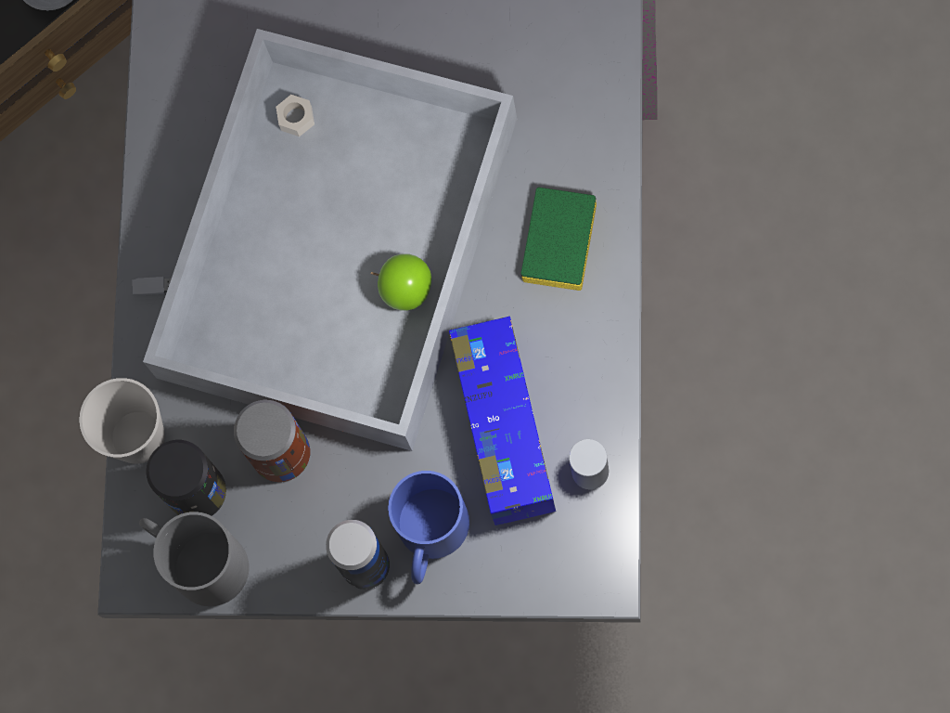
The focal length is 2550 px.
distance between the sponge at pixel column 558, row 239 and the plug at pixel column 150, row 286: 0.46 meters
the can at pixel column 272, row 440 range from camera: 2.69 meters
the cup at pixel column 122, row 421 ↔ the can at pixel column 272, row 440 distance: 0.23 meters
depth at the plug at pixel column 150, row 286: 2.86 meters
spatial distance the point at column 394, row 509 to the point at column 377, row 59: 0.54 meters
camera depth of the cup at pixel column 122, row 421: 2.83 meters
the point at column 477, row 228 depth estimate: 2.82 meters
